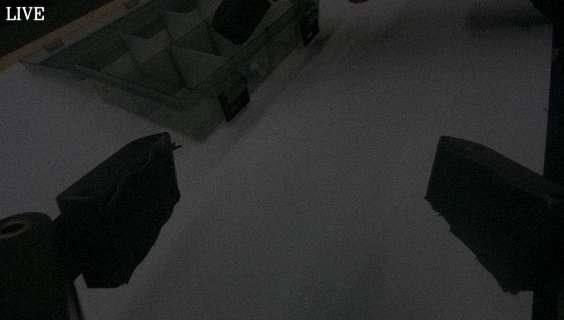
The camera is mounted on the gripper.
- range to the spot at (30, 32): 139 cm
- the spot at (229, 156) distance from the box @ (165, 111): 6 cm
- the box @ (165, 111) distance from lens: 21 cm
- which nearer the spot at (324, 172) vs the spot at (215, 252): The spot at (215, 252)
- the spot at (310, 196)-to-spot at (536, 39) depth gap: 8 cm
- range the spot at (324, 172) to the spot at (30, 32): 184 cm
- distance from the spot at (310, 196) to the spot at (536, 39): 26 cm
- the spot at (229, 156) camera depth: 20 cm
